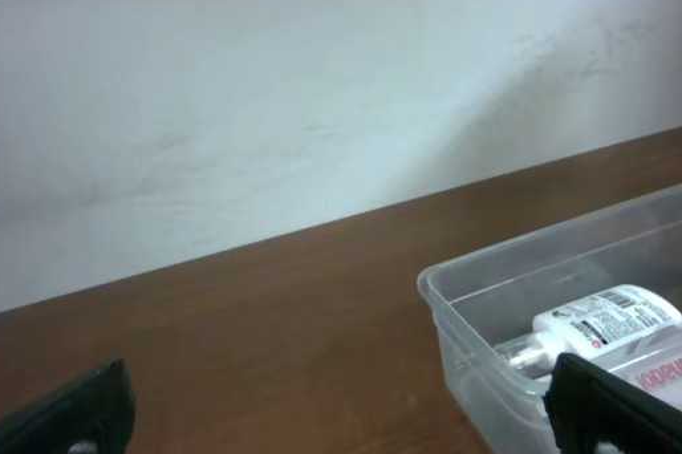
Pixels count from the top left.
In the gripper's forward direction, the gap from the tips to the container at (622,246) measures 26 centimeters.
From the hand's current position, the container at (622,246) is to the right.
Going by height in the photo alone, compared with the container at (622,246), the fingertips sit lower.
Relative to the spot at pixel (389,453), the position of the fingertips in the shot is higher.
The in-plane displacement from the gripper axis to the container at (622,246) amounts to 24 centimeters right and 11 centimeters down.
